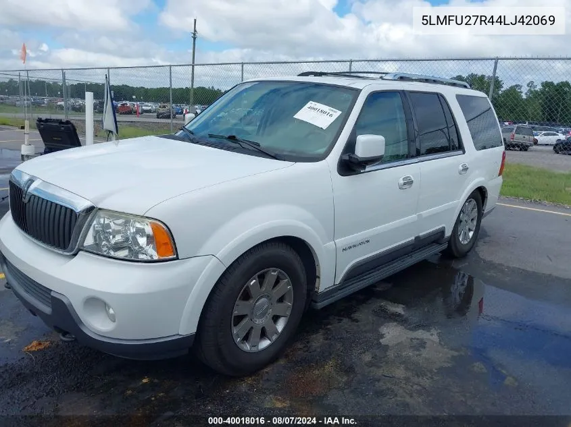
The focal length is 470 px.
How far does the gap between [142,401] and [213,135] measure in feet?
6.78

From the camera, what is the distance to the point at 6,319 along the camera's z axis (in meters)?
3.65

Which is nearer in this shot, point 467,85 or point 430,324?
point 430,324

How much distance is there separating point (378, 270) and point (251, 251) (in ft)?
5.03

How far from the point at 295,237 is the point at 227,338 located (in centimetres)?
76

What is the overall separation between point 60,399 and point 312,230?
180 cm

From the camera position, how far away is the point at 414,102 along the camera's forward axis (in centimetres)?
425

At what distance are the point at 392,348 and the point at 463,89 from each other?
3.20m

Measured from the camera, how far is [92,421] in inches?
101

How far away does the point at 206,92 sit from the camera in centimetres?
1400

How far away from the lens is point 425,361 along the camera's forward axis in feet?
10.8

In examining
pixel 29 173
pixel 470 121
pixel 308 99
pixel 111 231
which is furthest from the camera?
pixel 470 121

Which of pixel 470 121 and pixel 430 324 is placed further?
pixel 470 121

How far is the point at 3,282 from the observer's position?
4.34 meters

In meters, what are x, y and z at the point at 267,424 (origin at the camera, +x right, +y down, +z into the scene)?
(-0.10, 1.16, 2.60)

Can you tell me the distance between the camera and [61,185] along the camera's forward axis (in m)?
2.75

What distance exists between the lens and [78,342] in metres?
2.61

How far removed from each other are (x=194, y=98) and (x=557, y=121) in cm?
1001

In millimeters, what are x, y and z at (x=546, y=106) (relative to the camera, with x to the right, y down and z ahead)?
(6493, -2658, 11781)

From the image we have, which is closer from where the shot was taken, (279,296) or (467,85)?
(279,296)

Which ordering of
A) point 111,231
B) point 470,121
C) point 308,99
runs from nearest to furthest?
point 111,231 < point 308,99 < point 470,121

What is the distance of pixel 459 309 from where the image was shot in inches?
165

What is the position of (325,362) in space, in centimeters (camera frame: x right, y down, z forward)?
(27, 102, 322)
